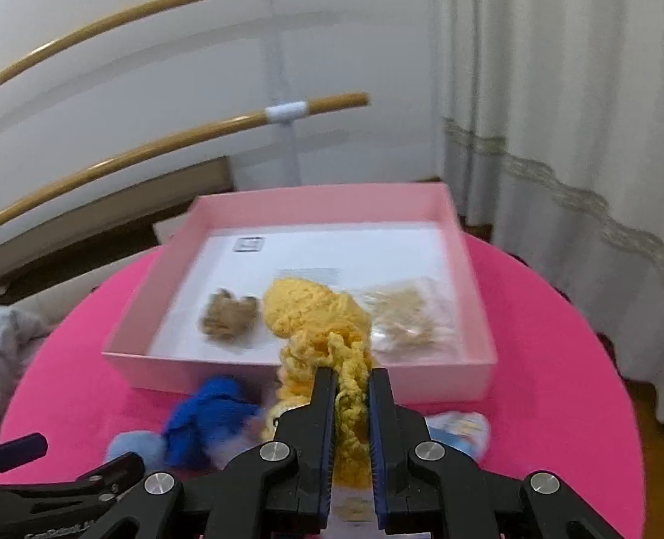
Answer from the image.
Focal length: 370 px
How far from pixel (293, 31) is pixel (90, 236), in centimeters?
It comes to 105.9 cm.
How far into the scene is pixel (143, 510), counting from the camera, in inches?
Its depth is about 2.1 in.
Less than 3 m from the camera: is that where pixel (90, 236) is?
yep
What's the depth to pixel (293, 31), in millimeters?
Close to 1179 mm.
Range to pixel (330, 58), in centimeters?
It's 128.7 cm away.
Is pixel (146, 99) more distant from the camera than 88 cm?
yep
